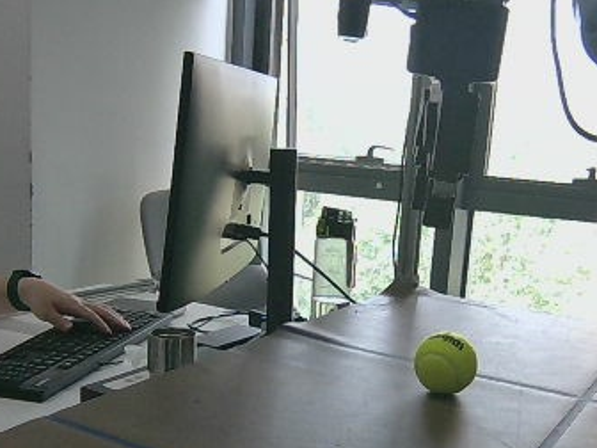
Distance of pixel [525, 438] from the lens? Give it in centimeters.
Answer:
75.9 centimeters
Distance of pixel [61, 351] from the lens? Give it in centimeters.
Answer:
122.2 centimeters
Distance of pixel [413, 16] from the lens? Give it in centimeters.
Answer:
64.5 centimeters
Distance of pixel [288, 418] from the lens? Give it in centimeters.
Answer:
77.5 centimeters
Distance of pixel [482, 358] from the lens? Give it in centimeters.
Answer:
102.2 centimeters
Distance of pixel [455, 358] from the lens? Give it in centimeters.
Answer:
84.3 centimeters
